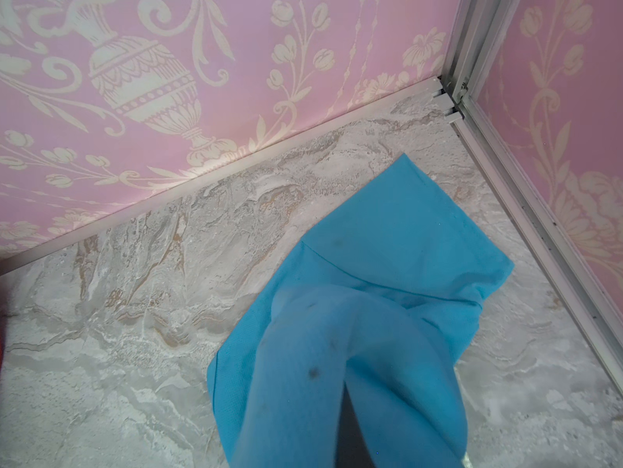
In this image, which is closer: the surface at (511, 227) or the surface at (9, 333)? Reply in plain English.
Looking at the surface at (511, 227) and the surface at (9, 333), the camera sits closer to the surface at (511, 227).
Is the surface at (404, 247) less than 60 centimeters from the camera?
yes
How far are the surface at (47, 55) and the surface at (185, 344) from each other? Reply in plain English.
The actual distance between the surface at (47, 55) and the surface at (185, 344) is close to 25.5 centimeters.
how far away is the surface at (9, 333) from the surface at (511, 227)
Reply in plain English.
In the real scene, the surface at (511, 227) and the surface at (9, 333) are separated by 57.5 centimeters, point to point.
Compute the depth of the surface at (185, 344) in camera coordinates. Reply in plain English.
The camera's distance to the surface at (185, 344) comes out to 27.9 centimeters.
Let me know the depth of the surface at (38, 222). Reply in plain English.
Measured from the camera, the surface at (38, 222) is 35.3 centimeters away.
